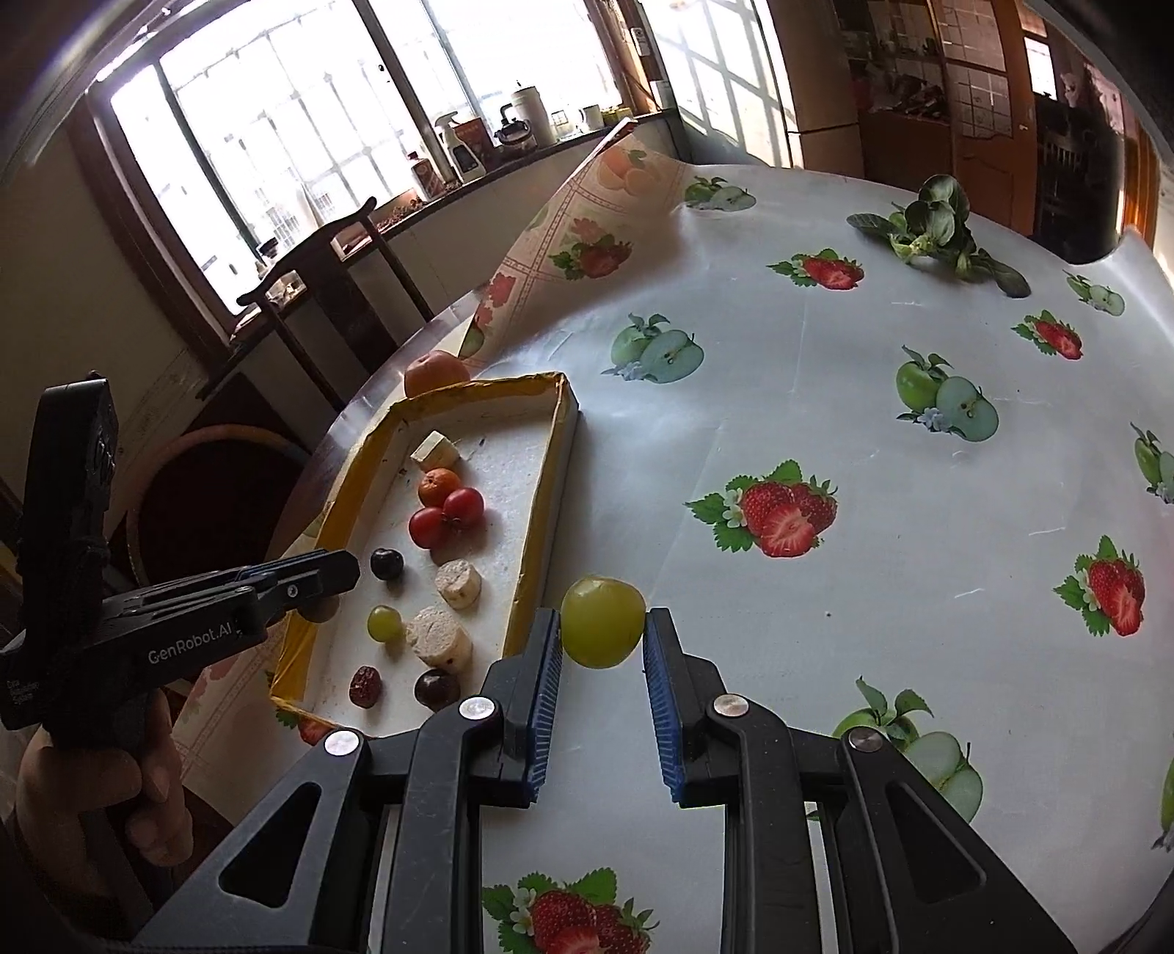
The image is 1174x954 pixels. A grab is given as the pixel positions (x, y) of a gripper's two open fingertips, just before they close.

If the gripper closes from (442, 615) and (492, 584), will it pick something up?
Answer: No

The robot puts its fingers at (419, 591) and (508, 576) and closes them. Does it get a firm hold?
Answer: Yes

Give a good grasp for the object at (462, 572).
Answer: [[423, 584], [504, 585]]

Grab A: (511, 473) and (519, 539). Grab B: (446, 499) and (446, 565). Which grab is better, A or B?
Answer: B

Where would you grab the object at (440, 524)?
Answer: [[409, 547], [499, 504]]

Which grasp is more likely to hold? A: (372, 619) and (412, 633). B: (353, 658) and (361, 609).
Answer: A

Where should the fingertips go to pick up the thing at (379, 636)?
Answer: [[374, 656], [406, 601]]

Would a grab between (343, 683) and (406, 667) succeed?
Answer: Yes

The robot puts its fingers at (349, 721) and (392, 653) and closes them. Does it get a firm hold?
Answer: No

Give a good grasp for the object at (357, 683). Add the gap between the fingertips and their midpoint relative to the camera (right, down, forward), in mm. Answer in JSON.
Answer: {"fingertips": [[345, 683], [404, 699]], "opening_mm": 61, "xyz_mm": [-154, 126, 260]}

